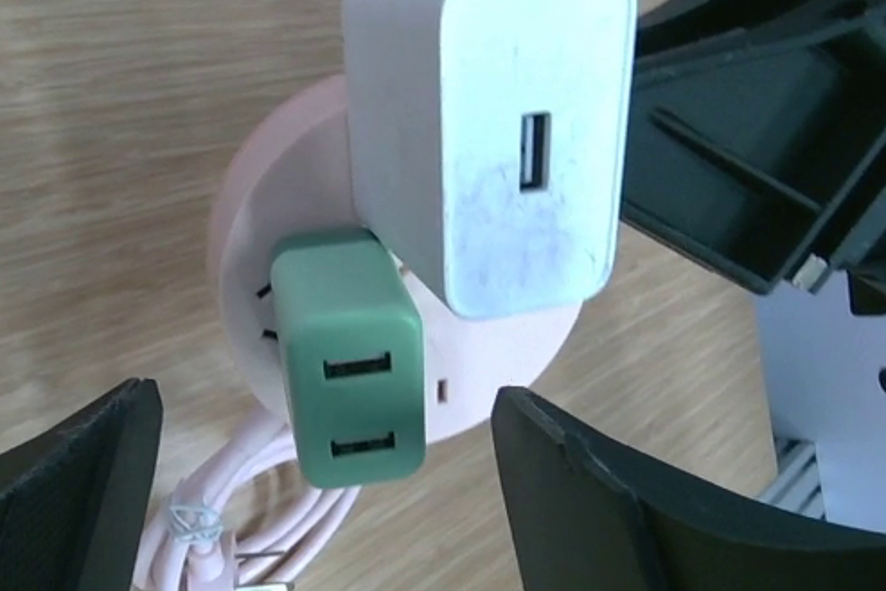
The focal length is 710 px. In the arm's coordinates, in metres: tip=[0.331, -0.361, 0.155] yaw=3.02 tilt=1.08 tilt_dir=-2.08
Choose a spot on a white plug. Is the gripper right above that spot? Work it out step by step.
White plug: at (489, 72)
Where the gripper would land: (325, 406)
Gap right in the picture ≈ -0.009 m (as if seen from straight overhead; perspective puts the point's pixel right of the landing spot)
Gap up in the picture ≈ 0.050 m
Picture right, in the arm's axes = (cos(yaw), sin(yaw)) = (cos(3.02), sin(3.02)) = (-0.993, 0.121)
Picture up, in the arm's axes = (-sin(yaw), cos(yaw)) = (-0.121, -0.993)
Move = gap right × picture right + gap up × picture up = -0.009 × (-0.993, 0.121) + 0.050 × (-0.121, -0.993) = (0.003, -0.051) m
Goal = tip + move = (0.331, -0.361) + (0.003, -0.051) = (0.334, -0.412) m
Length of the move = √(0.003² + (-0.051)²) = 0.051 m
Lined up (within 0.02 m)? 0.051 ≥ 0.02, so no
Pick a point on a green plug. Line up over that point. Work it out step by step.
Green plug: at (349, 326)
Where the gripper would land: (325, 406)
Gap right in the picture ≈ -0.016 m (as if seen from straight overhead; perspective puts the point's pixel right of the landing spot)
Gap up in the picture ≈ 0.014 m
Picture right, in the arm's axes = (cos(yaw), sin(yaw)) = (cos(3.02), sin(3.02)) = (-0.993, 0.121)
Picture up, in the arm's axes = (-sin(yaw), cos(yaw)) = (-0.121, -0.993)
Move = gap right × picture right + gap up × picture up = -0.016 × (-0.993, 0.121) + 0.014 × (-0.121, -0.993) = (0.014, -0.016) m
Goal = tip + move = (0.331, -0.361) + (0.014, -0.016) = (0.345, -0.377) m
Length of the move = √(0.014² + (-0.016)²) = 0.021 m
Already lined up (within 0.02 m)? 0.021 ≥ 0.02, so no
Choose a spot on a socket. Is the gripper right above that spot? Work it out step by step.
Socket: at (286, 185)
Where the gripper would land: (325, 406)
Gap right in the picture ≈ -0.007 m
Gap up in the picture ≈ 0.048 m
Picture right, in the arm's axes = (cos(yaw), sin(yaw)) = (cos(3.02), sin(3.02)) = (-0.993, 0.121)
Picture up, in the arm's axes = (-sin(yaw), cos(yaw)) = (-0.121, -0.993)
Move = gap right × picture right + gap up × picture up = -0.007 × (-0.993, 0.121) + 0.048 × (-0.121, -0.993) = (0.001, -0.049) m
Goal = tip + move = (0.331, -0.361) + (0.001, -0.049) = (0.332, -0.410) m
Length of the move = √(0.001² + (-0.049)²) = 0.049 m
Lined up (within 0.02 m)? 0.049 ≥ 0.02, so no
